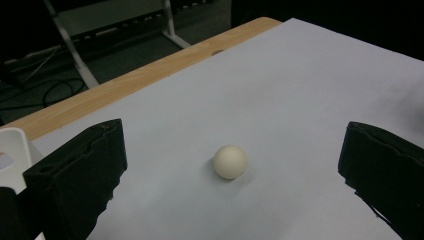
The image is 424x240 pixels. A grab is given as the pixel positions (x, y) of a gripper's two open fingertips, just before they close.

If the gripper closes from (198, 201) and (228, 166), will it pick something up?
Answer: No

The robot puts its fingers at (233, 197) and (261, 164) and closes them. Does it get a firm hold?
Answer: No

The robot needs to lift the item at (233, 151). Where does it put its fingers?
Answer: [[203, 163], [257, 173]]

